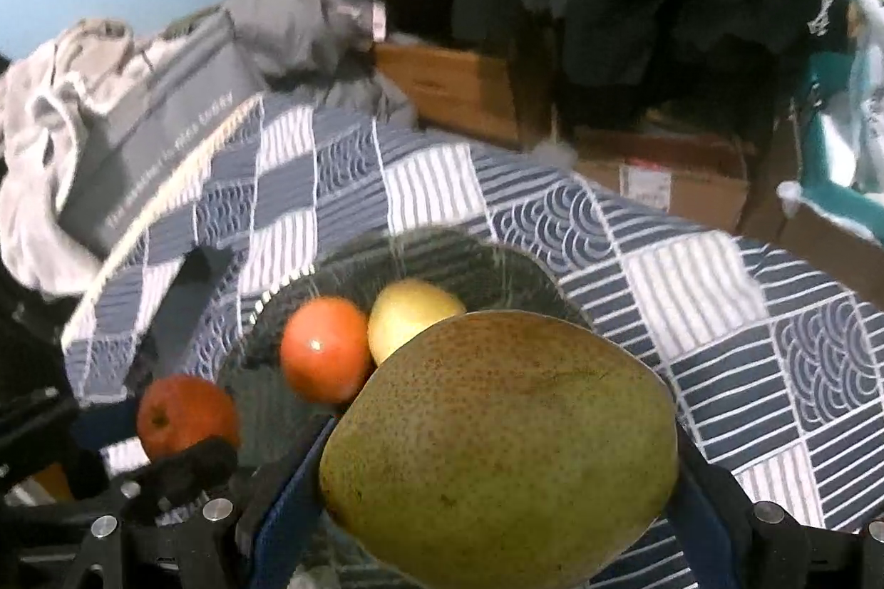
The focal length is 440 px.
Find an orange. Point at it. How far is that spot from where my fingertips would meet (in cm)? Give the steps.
Where the fingertips would meet: at (497, 426), depth ≈ 12.9 cm
Orange: at (324, 350), depth ≈ 23.5 cm
Forward = object depth - fingertip depth = 23.5 - 12.9 = 10.6 cm
Right of the fingertips ≈ -9.7 cm
Down from the fingertips ≈ -1.1 cm
Distance = √(forward² + right² + down²) = √(10.6² + (-9.7)² + (-1.1)²) = 14.4 cm
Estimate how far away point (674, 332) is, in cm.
23.8
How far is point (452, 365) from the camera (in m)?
0.09
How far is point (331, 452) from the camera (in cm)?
9.2
